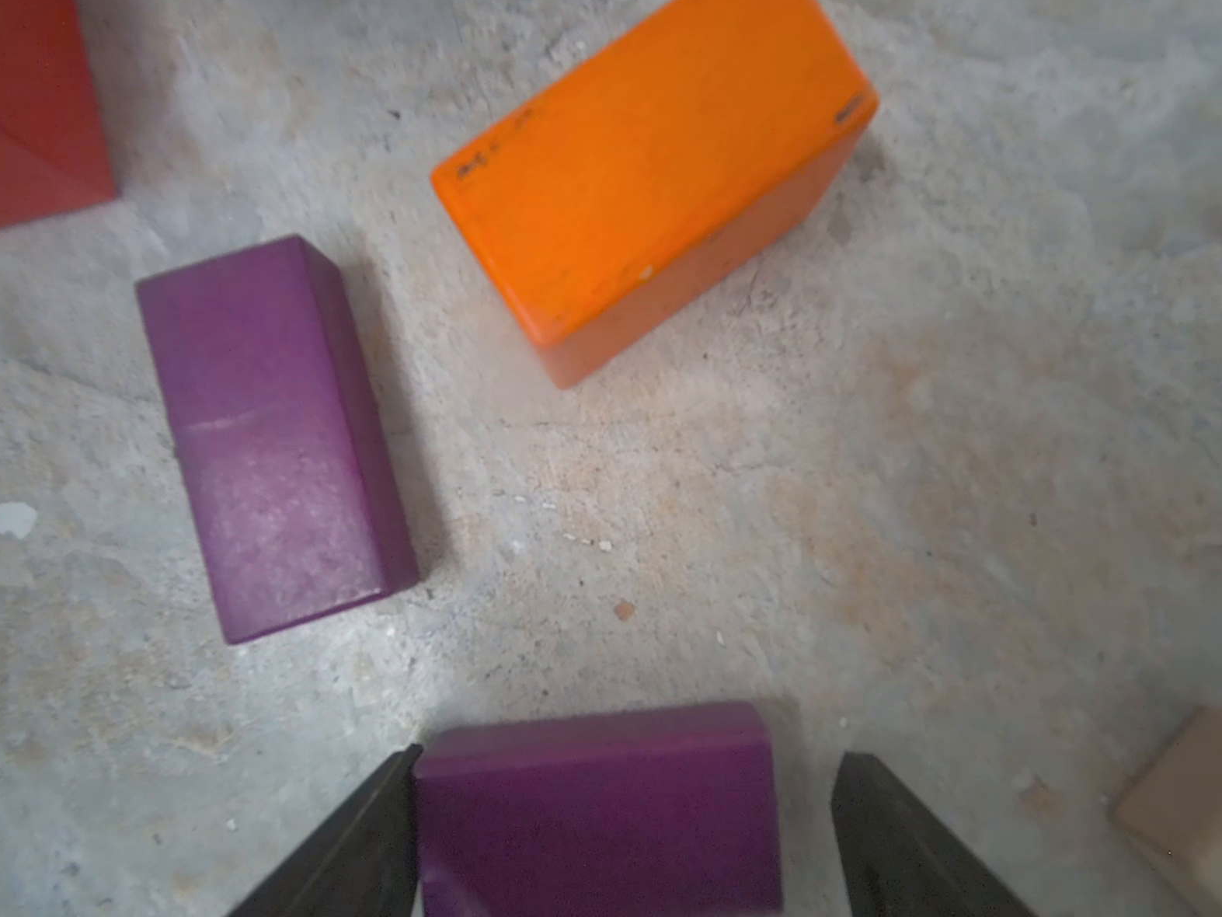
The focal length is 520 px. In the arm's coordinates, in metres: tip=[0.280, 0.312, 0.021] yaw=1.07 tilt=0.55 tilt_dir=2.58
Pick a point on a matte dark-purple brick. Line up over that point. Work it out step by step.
Matte dark-purple brick: at (601, 815)
Going straight down, the gripper lands at: (639, 763)
Offset right in the picture: about -0.007 m
Offset up in the picture: about -0.004 m
Picture right, in the arm's axes = (cos(yaw), sin(yaw)) = (cos(1.07), sin(1.07)) = (0.480, 0.877)
Picture up, in the arm's axes = (-sin(yaw), cos(yaw)) = (-0.877, 0.480)
Move = offset right * picture right + offset up * picture up = -0.007 * (0.480, 0.877) + (-0.004) * (-0.877, 0.480) = (0.000, -0.008) m
Target = tip + move = (0.280, 0.312) + (0.000, -0.008) = (0.280, 0.304) m
Distance to move = sqrt(0.000^2 + (-0.008)^2) = 0.008 m
Already lined up (within 0.02 m)? 0.008 < 0.02, so yes
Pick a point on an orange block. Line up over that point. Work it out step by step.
Orange block: at (658, 170)
Going straight down, the gripper lands at: (639, 763)
Offset right in the picture: about 0.000 m
Offset up in the picture: about 0.088 m
Picture right, in the arm's axes = (cos(yaw), sin(yaw)) = (cos(1.07), sin(1.07)) = (0.480, 0.877)
Picture up, in the arm's axes = (-sin(yaw), cos(yaw)) = (-0.877, 0.480)
Move = offset right * picture right + offset up * picture up = 0.000 * (0.480, 0.877) + 0.088 * (-0.877, 0.480) = (-0.077, 0.042) m
Target = tip + move = (0.280, 0.312) + (-0.077, 0.042) = (0.203, 0.354) m
Distance to move = sqrt((-0.077)^2 + 0.042^2) = 0.088 m
Already lined up (within 0.02 m)? 0.088 >= 0.02, so no
